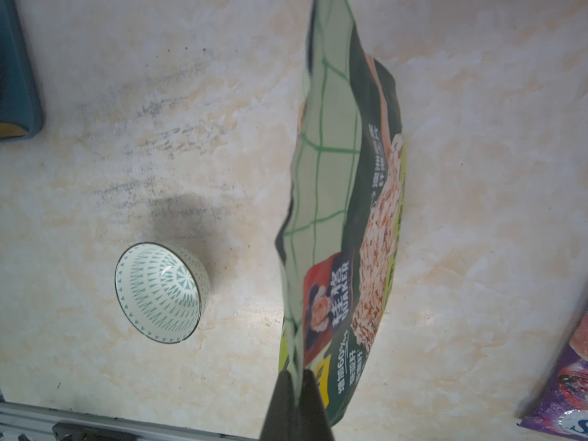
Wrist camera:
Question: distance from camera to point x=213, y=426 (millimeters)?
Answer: The depth is 389 mm.

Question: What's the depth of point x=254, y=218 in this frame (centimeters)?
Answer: It's about 30.2 cm away.

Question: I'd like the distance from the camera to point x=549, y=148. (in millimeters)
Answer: Somewhere near 209 mm.

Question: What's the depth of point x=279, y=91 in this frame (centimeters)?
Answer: Looks like 26.7 cm.

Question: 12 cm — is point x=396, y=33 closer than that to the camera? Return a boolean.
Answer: False

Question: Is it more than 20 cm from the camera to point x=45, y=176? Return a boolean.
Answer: True

